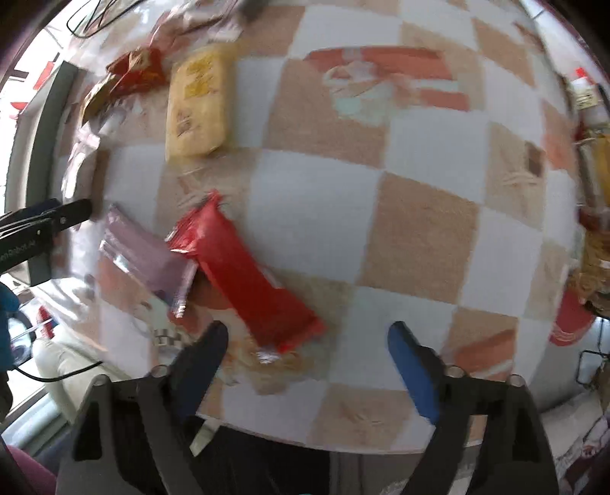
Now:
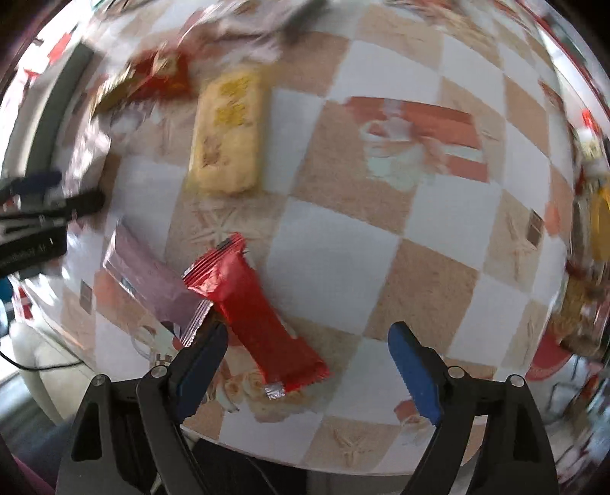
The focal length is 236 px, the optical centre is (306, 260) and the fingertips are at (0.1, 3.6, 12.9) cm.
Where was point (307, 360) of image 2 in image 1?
[300, 317]
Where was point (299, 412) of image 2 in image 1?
[300, 380]
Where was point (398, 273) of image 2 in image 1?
[385, 211]
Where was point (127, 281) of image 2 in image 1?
[121, 257]
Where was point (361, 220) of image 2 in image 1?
[337, 159]
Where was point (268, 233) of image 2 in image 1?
[245, 185]
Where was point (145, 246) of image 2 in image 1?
[135, 222]
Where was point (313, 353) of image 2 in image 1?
[306, 309]
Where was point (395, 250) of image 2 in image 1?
[377, 185]
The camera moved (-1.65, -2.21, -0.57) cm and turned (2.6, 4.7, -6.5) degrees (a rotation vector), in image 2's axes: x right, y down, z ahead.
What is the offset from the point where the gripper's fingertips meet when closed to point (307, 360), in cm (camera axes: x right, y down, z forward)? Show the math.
In image 1: (300, 317)
Lens distortion: too large to triangulate
Depth ≈ 11.3 cm
Right of the camera ≈ 0.1 cm
Down from the camera ≈ 5.1 cm
Offset = (right, down, depth) - fingertips = (0.1, 5.1, 11.3) - (0.1, 3.6, 12.9) = (0.0, 1.5, -1.6) cm
Between the fingers? maybe
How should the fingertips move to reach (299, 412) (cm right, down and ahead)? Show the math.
In image 1: (300, 380)
Lens distortion: significant, but it mostly cancels in the depth
Corrected for the turn = (300, 380) rotated by (-2.6, -4.7, 6.5) degrees = (266, 392)
Shift in x = 266 - 299 = -33 px
Pixels from centre = 266 - 306 = -40 px
Depth = (focal length · move right - pixels from centre · move ahead) / shift = (236 · (-1.65) - (-40) · (-0.57)) / (-33) = (-389.4 - 22.8) / (-33) = -412.2 / (-33) = 12.5 cm
Right of the camera ≈ -0.4 cm
Down from the camera ≈ 9.5 cm
Offset = (right, down, depth) - fingertips = (-0.4, 9.5, 12.5) - (0.1, 3.6, 12.9) = (-0.5, 5.9, -0.4) cm
Between the fingers? no
